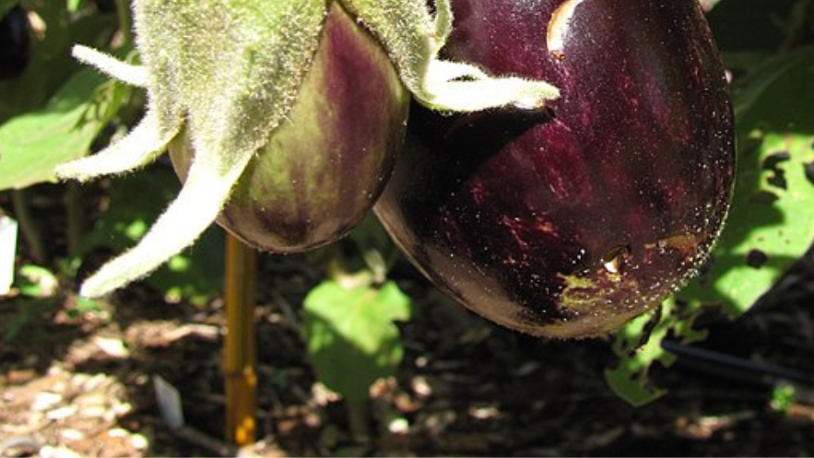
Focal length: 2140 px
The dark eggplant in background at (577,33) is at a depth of 19.9 in.
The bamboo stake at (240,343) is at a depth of 40.4 in.
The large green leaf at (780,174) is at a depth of 30.1 in.
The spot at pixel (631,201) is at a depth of 20.0 in.
